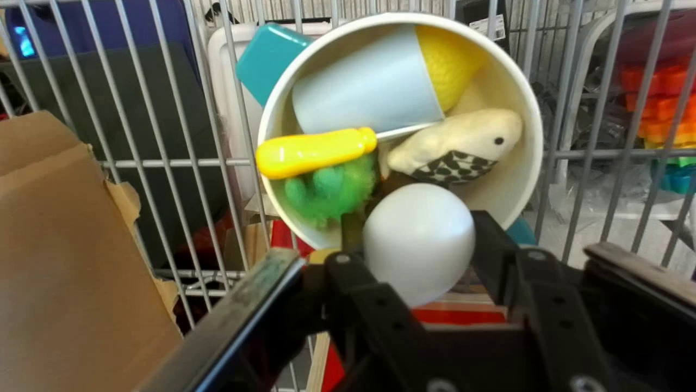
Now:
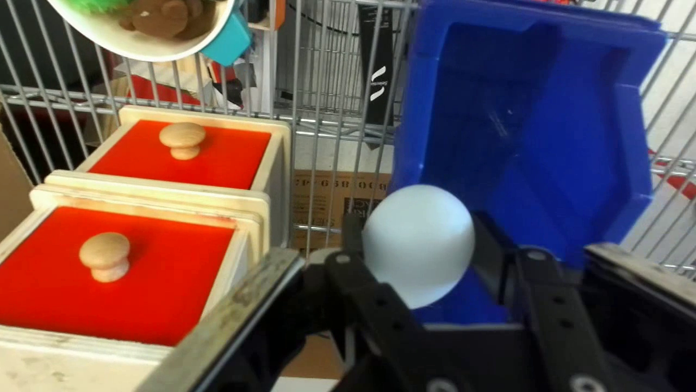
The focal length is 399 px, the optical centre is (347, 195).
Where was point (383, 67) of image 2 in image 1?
hidden
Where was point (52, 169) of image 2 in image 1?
hidden
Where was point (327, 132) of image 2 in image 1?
hidden
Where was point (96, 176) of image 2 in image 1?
out of view
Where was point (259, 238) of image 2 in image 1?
out of view
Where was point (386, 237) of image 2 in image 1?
moved
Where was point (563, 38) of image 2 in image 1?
out of view
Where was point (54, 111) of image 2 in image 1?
hidden
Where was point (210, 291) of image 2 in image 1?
out of view
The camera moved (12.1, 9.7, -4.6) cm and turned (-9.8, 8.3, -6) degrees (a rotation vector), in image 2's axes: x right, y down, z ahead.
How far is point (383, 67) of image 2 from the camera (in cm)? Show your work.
Same point in image 1: hidden, so can't triangulate
Depth by eye ≈ 76.5 cm
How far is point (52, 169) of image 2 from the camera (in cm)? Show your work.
Same point in image 1: hidden, so can't triangulate
Depth by eye ≈ 39.9 cm
